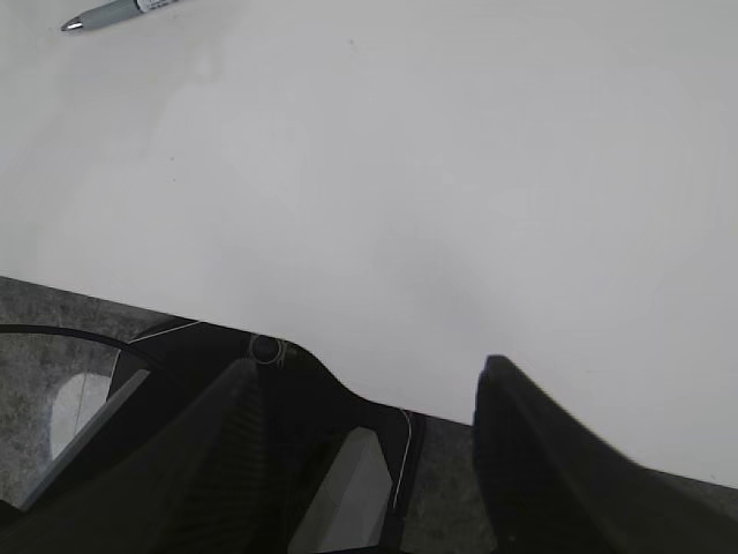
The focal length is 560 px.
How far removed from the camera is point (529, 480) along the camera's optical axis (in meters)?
0.087

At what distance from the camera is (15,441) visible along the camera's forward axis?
1.183 meters

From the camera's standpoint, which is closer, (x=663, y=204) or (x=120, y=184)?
(x=663, y=204)

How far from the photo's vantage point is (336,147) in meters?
0.354

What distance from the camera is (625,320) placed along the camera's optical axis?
33.0 cm

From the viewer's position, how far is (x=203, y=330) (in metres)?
1.053

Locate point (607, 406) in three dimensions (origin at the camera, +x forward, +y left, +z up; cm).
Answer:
(32.9, -13.6, -8.8)

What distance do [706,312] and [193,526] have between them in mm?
330

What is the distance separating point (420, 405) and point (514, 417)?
257 mm

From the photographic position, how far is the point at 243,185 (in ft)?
1.180

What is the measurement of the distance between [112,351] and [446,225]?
3.364ft

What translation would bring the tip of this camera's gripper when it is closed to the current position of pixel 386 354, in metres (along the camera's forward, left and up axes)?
(0.223, -0.011, -0.035)

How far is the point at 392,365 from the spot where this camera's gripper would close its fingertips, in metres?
0.227

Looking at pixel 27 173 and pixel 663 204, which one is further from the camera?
pixel 27 173

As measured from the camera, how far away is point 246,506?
0.341 feet

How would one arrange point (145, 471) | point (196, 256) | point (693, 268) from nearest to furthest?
point (145, 471) → point (693, 268) → point (196, 256)

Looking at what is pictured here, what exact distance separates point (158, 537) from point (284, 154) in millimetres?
311

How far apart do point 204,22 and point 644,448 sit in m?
0.372

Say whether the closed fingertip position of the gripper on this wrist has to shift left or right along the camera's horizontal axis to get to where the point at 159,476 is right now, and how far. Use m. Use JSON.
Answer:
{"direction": "left", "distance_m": 0.027}

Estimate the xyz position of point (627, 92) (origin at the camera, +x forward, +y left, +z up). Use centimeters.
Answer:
(33.6, -15.1, 9.5)

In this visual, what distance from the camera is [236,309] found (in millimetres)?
356

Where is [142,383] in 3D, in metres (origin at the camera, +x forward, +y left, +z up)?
(0.803, 0.322, -0.182)

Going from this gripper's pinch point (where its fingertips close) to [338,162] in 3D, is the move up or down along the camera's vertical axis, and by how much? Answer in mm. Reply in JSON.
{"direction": "up", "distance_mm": 83}

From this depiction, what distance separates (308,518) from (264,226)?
49.9 cm

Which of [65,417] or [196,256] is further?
[65,417]

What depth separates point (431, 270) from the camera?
0.344m

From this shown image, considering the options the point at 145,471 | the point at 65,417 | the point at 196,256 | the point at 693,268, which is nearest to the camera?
the point at 145,471
